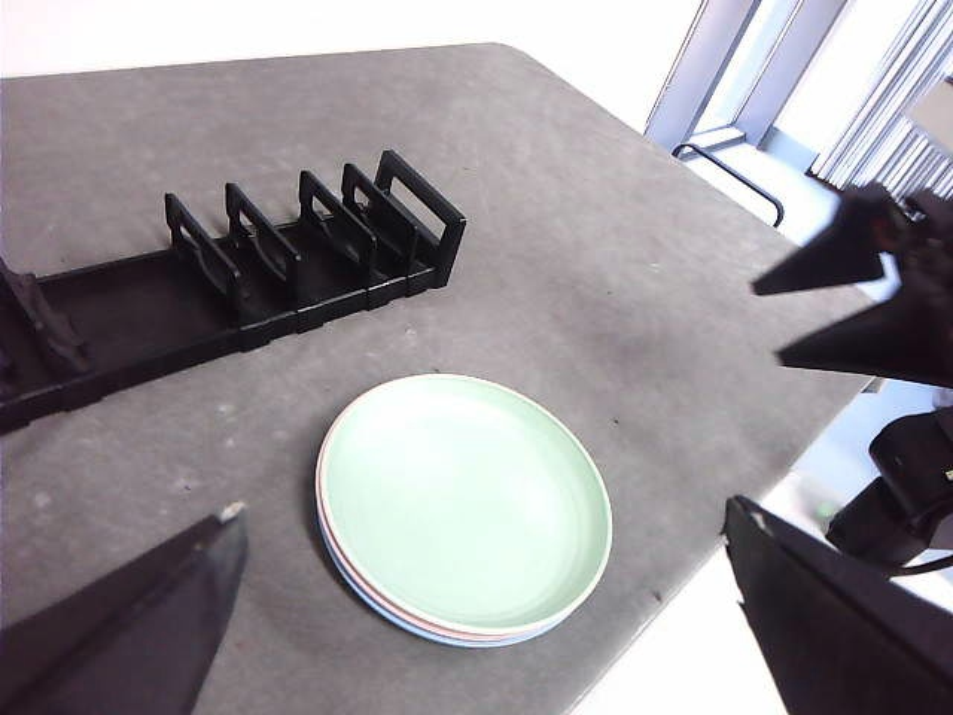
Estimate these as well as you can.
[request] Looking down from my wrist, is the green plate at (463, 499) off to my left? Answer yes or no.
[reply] Yes.
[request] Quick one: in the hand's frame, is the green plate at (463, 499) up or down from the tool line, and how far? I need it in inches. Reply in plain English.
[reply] The TCP, moving up or down in the gripper's own frame to center on the green plate at (463, 499), needs to go 7.7 in down.
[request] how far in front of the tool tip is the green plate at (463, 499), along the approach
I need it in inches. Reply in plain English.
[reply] For the fingertips to be even with the green plate at (463, 499), the arm must advance 12.5 in.
